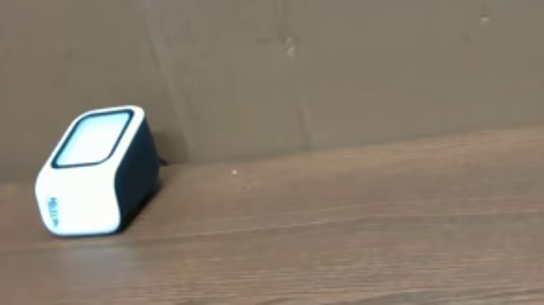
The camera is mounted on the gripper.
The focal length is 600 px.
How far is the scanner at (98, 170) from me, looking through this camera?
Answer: 56.3 centimetres.
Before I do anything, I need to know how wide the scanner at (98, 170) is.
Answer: 12.2 centimetres.
